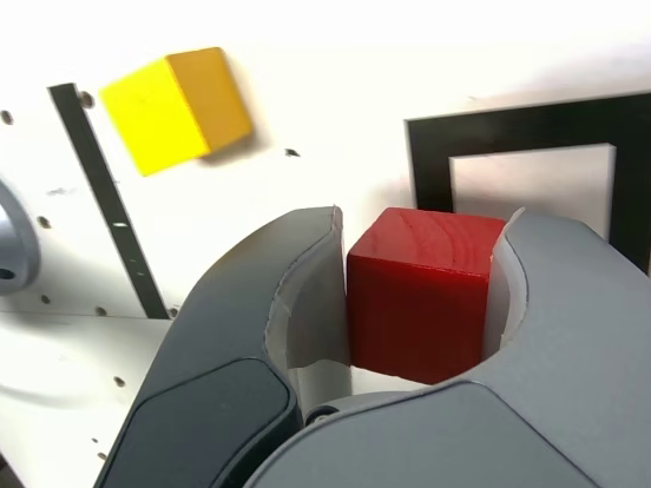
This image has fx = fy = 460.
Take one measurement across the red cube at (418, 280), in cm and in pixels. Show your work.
Actual size ≈ 5.1 cm
Edge pixels: (402, 376), (430, 212)
Size in the image = √((430 - 402)² + (376 - 212)²) = 166 px
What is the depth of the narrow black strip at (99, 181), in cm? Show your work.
Actual size ≈ 14.9 cm
Edge pixels: (60, 84), (156, 318)
Size in the image = √((156 - 60)² + (318 - 84)²) = 253 px
Depth = focal length × actual size / size in the image = 460 × 14.9 / 253 = 27.1 cm
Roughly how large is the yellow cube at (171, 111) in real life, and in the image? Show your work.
Actual size ≈ 5.5 cm
Edge pixels: (120, 135), (234, 83)
Size in the image = √((234 - 120)² + (135 - 83)²) = 125 px
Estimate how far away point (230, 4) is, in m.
0.197
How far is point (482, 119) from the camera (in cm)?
18.7
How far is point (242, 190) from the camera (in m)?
0.239
